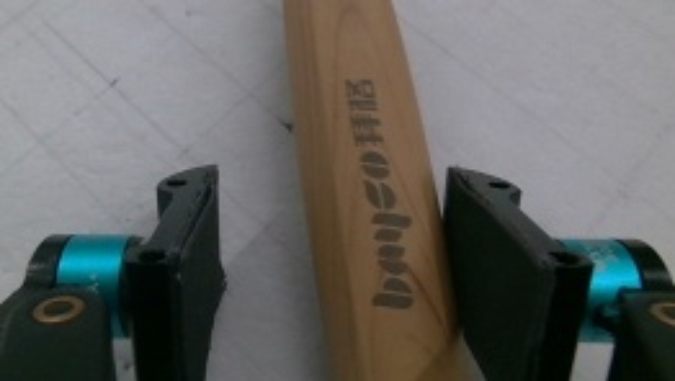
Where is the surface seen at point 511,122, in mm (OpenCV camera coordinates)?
(38, -15, 128)

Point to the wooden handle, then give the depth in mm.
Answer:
(369, 212), 93 mm

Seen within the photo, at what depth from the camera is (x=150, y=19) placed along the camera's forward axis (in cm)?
12.7

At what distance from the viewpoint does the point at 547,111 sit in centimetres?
13.0

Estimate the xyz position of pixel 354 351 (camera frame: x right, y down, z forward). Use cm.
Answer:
(0.2, 2.5, 8.9)

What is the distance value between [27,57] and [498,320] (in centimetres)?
11.2

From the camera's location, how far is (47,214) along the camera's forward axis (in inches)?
4.27

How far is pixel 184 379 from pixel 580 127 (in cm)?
10.1

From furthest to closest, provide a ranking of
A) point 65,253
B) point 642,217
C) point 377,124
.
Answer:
point 642,217 > point 377,124 > point 65,253

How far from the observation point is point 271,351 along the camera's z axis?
105 millimetres

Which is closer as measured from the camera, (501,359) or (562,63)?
(501,359)

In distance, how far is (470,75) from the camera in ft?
0.429

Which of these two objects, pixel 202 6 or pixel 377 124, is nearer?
pixel 377 124

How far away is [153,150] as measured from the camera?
0.116 metres

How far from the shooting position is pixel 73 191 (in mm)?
111

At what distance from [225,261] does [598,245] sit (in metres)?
0.065

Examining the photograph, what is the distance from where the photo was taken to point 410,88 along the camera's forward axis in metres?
0.104

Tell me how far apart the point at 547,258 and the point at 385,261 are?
0.090ft
